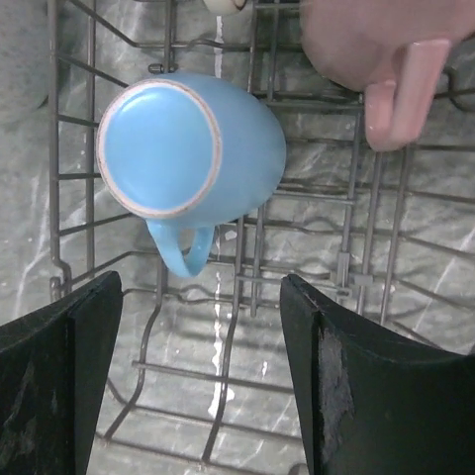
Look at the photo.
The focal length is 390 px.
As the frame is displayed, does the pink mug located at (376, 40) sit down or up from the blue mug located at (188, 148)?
Up
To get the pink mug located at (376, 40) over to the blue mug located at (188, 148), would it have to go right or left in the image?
Left
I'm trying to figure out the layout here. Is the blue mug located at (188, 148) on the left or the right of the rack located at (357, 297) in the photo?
Left
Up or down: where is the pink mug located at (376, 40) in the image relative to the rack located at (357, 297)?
Up
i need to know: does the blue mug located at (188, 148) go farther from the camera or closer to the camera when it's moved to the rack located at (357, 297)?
Farther
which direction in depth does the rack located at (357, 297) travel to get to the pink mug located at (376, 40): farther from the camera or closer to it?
Closer
